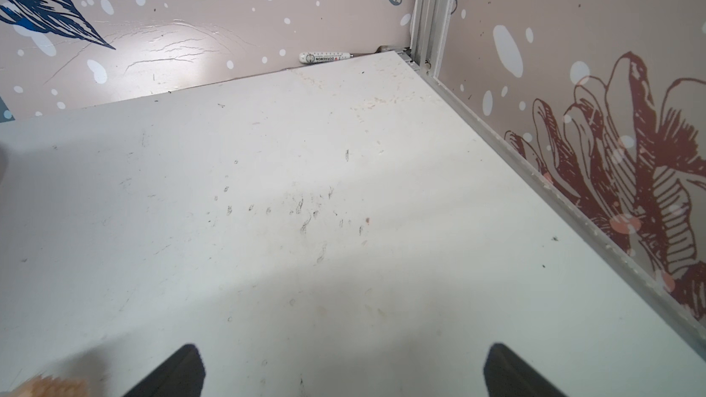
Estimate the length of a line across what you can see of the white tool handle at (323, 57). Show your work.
True size: about 8.5 cm
Edge pixels: (299, 58), (351, 56)
Size in the image = sqrt((351 - 299)^2 + (58 - 56)^2) = 52 px
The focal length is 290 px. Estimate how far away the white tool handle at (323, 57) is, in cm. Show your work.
Distance from the camera = focal length * true size / size in the image = 290 * 8.5 / 52 = 47.4 cm
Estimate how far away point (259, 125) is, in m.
0.319
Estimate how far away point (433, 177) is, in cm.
26.0
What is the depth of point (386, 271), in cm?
20.2
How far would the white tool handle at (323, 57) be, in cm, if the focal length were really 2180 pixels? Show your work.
Distance from the camera = focal length * true size / size in the image = 2180 * 8.5 / 52 = 356.3 cm
